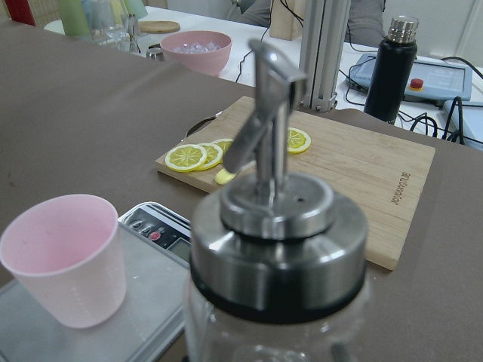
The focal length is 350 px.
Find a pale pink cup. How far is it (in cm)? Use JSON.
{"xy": [61, 248], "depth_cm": 28.3}
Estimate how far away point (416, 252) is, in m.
0.379
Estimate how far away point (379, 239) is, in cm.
37.3
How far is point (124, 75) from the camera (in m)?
0.760
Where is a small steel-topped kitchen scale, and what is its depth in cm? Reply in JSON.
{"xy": [146, 323], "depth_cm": 27.8}
